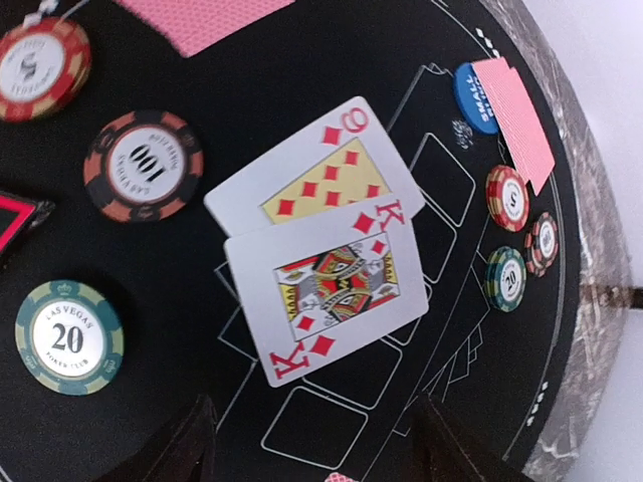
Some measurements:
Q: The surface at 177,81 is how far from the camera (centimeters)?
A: In camera coordinates, the surface at 177,81 has a depth of 11.6 cm.
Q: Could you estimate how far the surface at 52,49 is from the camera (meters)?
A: Along the camera's viewing axis, the surface at 52,49 is 0.084 m out.
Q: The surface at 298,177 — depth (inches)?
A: The depth of the surface at 298,177 is 5.4 in.
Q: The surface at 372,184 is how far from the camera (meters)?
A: The surface at 372,184 has a depth from the camera of 0.153 m.
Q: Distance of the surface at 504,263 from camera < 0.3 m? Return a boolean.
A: True
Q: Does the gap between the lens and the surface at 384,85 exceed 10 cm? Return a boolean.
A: True
